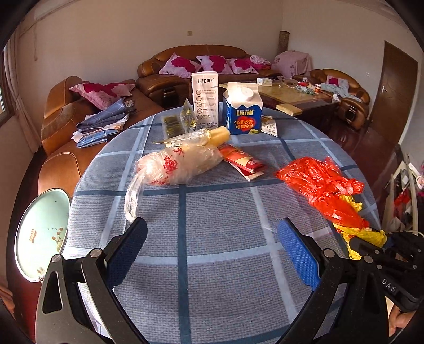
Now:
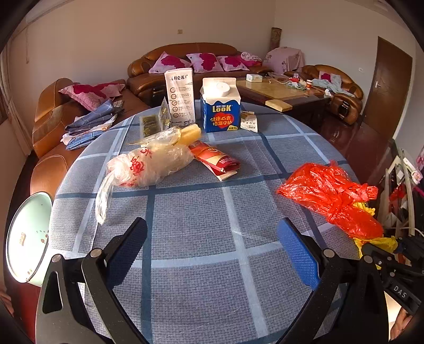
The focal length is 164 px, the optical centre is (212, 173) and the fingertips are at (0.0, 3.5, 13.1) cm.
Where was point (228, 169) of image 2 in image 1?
[257, 170]
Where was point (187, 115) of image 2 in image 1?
[211, 117]
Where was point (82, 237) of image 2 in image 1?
[109, 235]
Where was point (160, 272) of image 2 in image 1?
[196, 268]
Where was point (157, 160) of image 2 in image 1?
[189, 160]
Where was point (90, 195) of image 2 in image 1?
[115, 193]
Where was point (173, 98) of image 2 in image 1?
[199, 100]
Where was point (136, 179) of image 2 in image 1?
[168, 177]
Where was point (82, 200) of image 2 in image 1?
[106, 198]
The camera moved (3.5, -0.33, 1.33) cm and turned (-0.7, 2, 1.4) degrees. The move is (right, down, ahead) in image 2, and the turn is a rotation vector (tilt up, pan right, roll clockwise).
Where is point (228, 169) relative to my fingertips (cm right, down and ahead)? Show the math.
In image 1: (257, 170)
Lens distortion: small
Without the rotation = (257, 170) rotated by (0.7, -2, -1.4) degrees = (251, 167)
Parallax in x = 251 - 228 = 23 px
Pixels from centre = 251 - 212 = 39 px
Depth = (focal length · move right - pixels from centre · move ahead) / parallax = (164 · 3.5 - 39 · 1.33) / 23 = (574 - 51.87) / 23 = 522.13 / 23 = 22.7 cm
Right of the camera = (x - centre x) · depth / focal length = (228 - 212) · 22.7 / 164 = 2.2 cm
Down from the camera = (y - centre y) · depth / focal length = (169 - 173) · 22.7 / 164 = -0.6 cm
Offset = (right, down, depth) - fingertips = (2.2, -0.6, 22.7) - (0.0, 3.5, 13.1) = (2.2, -4.1, 9.6) cm
Would the fingertips close on that exact spot? no
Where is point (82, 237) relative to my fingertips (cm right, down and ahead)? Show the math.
In image 1: (109, 235)
Lens distortion: too large to triangulate
Estimated depth ≈ 15.3 cm
Right of the camera ≈ -17.2 cm
Down from the camera ≈ 8.5 cm
Offset = (right, down, depth) - fingertips = (-17.2, 8.5, 15.3) - (0.0, 3.5, 13.1) = (-17.2, 5.0, 2.2) cm
Would the fingertips close on that exact spot? no
